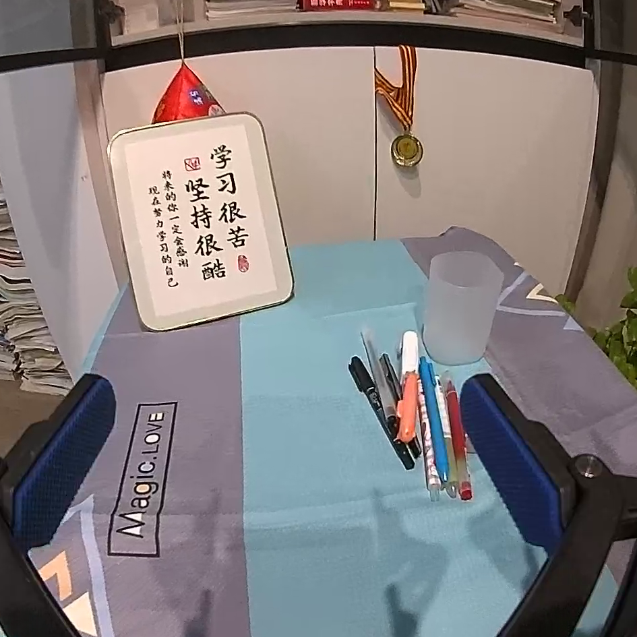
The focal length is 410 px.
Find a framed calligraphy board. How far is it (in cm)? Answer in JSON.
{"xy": [201, 219], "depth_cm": 47.2}
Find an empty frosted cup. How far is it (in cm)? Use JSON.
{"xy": [461, 309], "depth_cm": 35.8}
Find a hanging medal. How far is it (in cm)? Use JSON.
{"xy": [407, 148], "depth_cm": 73.6}
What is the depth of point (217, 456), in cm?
30.8
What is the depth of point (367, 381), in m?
0.37
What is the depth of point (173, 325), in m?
0.46
